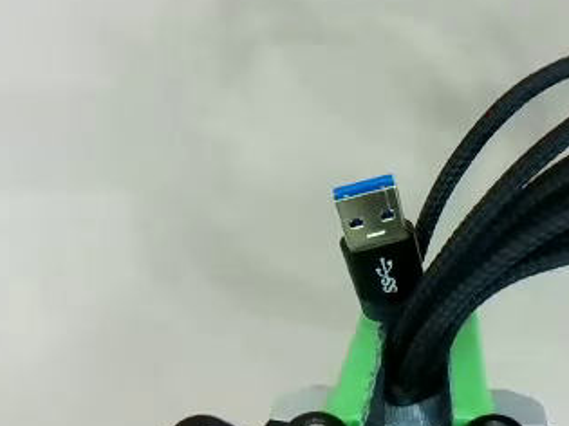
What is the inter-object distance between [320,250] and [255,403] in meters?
0.086

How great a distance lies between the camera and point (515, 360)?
0.264 metres

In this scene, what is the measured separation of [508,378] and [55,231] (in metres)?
0.198

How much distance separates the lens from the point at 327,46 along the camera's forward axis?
0.670 ft

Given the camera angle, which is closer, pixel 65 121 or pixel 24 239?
pixel 65 121

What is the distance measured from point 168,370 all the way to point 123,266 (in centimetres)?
5.5

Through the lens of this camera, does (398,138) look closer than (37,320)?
Yes

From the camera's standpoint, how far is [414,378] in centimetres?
12.8

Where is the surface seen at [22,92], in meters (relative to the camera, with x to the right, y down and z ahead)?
(-0.094, -0.041, 0.219)

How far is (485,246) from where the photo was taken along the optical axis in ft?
0.386

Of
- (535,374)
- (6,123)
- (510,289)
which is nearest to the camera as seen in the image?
(6,123)

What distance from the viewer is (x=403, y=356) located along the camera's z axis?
5.00 inches

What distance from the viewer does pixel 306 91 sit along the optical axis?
0.696 ft

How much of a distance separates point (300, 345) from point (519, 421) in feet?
0.545

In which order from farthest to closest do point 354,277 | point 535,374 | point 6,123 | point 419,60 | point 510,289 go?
1. point 535,374
2. point 510,289
3. point 6,123
4. point 419,60
5. point 354,277

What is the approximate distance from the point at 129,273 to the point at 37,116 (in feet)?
0.230

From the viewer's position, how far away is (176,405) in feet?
0.942

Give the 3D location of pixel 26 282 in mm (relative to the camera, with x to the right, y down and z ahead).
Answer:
(-108, 30, 260)

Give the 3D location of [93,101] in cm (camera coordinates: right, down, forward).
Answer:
(-6.7, -3.7, 21.9)

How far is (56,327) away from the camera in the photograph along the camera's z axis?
0.270 m

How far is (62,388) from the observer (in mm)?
288

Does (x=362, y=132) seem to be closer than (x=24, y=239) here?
Yes

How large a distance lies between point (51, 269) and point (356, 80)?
0.469 ft
